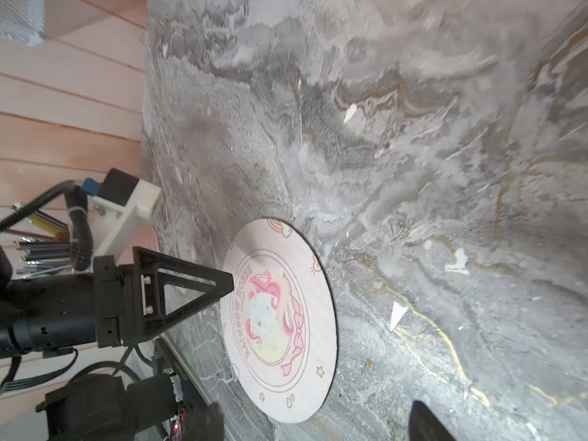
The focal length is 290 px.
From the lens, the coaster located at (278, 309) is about 27.2 centimeters away.
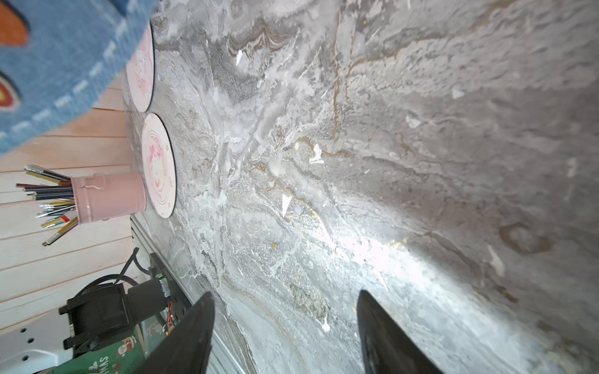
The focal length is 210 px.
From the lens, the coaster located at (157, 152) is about 38.6 centimeters away.
